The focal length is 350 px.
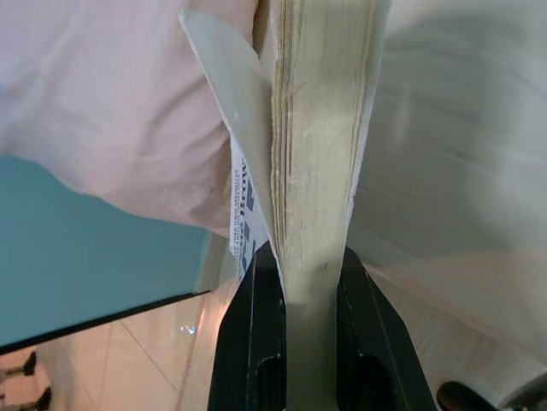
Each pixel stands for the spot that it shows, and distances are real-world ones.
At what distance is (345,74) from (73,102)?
0.234 metres

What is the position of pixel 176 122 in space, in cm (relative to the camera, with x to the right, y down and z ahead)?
(-7.1, -5.6, 25.5)

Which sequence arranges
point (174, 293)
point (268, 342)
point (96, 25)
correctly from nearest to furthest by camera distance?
point (268, 342) < point (96, 25) < point (174, 293)

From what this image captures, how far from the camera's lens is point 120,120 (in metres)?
0.243

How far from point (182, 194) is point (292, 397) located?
0.827ft

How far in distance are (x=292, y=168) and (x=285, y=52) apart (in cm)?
2.1

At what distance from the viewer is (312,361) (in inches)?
2.92

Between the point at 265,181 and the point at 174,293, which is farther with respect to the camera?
the point at 174,293

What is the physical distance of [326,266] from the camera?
2.82 inches

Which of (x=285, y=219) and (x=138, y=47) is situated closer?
(x=285, y=219)

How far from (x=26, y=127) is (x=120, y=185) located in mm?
77

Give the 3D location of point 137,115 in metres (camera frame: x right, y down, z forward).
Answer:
(-0.096, -0.059, 0.243)

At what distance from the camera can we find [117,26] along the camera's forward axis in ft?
0.714

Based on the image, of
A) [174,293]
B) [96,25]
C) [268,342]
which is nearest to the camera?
[268,342]

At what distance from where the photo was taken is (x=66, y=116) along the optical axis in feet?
0.801

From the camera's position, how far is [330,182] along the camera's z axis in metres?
0.069

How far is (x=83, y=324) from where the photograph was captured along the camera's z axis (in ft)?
2.754

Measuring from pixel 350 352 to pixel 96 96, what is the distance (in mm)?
238

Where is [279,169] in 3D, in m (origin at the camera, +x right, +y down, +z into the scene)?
(0.001, -0.006, 0.069)

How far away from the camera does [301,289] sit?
72 mm

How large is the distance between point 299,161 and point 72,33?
0.746ft

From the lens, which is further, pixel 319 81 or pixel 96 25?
pixel 96 25

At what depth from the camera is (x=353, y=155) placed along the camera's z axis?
68 mm
